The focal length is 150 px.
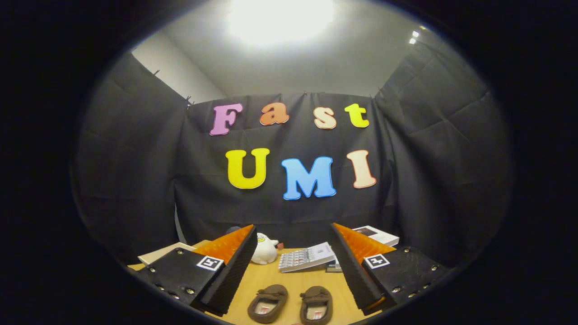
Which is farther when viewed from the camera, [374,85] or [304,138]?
[374,85]

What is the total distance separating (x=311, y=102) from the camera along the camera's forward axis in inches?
44.68

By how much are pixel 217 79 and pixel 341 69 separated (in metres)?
2.076

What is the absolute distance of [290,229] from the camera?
0.904 metres

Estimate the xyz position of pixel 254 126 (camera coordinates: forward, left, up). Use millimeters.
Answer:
(1090, 303, 374)

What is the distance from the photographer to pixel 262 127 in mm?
1086

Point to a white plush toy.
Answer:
(264, 251)

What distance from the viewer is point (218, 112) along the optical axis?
110.1 cm

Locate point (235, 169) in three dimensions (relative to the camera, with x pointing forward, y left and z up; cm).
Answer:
(101.1, 40.8, -1.4)

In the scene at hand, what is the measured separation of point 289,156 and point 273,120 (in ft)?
1.189

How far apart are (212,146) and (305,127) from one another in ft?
2.458

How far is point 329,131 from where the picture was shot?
3.472ft

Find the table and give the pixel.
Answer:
[298, 282]

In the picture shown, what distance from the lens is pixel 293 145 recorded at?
1045mm

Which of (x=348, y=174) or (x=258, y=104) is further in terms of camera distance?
(x=258, y=104)

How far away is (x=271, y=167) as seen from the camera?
1013mm

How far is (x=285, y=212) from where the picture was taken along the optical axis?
93.6 centimetres

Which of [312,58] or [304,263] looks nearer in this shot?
[304,263]

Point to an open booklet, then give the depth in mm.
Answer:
[306,257], 514 mm

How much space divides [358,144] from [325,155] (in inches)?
10.79
